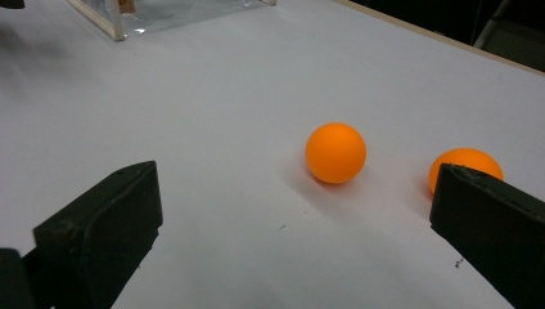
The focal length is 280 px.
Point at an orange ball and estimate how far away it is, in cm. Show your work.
Pixel: (336, 151)
Endpoints: (335, 122), (335, 183)
Apparent span = 183 - 122 = 61 px
Physical span: about 3.9 cm
Distance from the camera = focal length * physical span / apparent span = 280 * 3.9 / 61 = 17.9 cm
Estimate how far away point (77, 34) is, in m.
0.317
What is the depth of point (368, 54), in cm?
34.5
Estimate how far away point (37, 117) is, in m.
0.216
